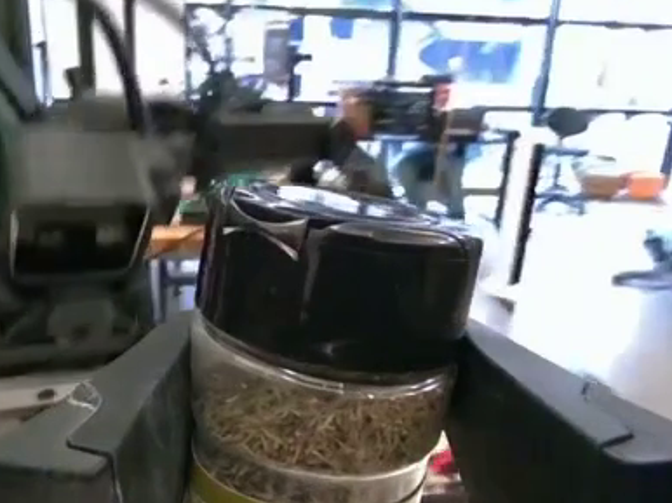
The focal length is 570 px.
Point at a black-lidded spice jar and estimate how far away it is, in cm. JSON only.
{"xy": [328, 369], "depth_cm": 7.9}
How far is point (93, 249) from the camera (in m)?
0.197
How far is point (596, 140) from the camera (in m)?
4.790
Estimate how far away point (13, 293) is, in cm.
20.0
